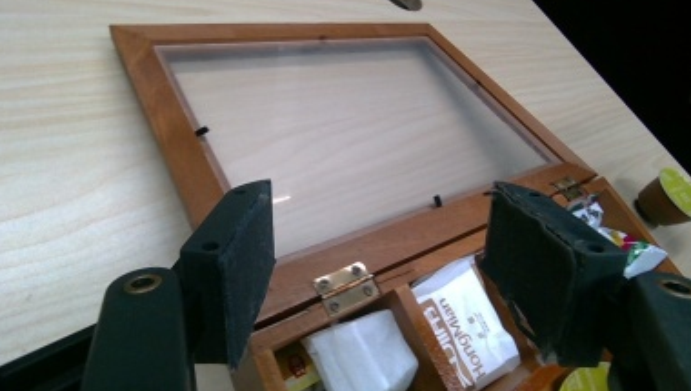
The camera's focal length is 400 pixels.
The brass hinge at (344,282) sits 15.7 cm from the camera.
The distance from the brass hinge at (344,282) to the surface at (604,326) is 10.0 cm.
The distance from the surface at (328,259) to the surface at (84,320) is 10.2 cm.
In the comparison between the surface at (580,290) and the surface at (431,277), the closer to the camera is the surface at (580,290).
